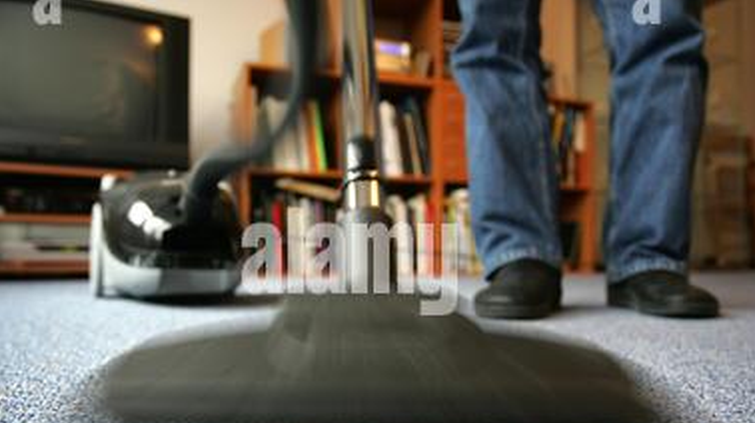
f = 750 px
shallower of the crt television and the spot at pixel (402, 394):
The spot at pixel (402, 394)
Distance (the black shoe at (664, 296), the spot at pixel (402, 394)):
0.68 m
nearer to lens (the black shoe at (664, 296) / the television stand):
The black shoe
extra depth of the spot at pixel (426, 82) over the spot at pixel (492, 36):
1.43 m
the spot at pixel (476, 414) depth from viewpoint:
0.67 m
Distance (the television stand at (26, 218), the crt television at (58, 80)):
0.43 m
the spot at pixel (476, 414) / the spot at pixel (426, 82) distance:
2.14 m
